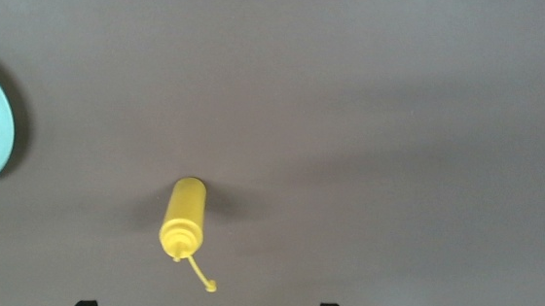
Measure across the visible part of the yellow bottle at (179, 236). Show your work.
Real size ≈ 4.8 cm
Edges: (159, 239), (202, 234)
Size in pixels = √((202 - 159)² + (239 - 234)²) = 43 px
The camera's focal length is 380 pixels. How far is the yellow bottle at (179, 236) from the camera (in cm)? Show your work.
Depth = focal length × real size / size in pixels = 380 × 4.8 / 43 = 42.4 cm
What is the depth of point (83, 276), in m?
0.599
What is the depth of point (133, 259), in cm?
59.1
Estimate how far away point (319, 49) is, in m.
0.484
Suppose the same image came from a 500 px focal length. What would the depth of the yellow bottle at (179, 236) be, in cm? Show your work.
Depth = focal length × real size / size in pixels = 500 × 4.8 / 43 = 55.8 cm
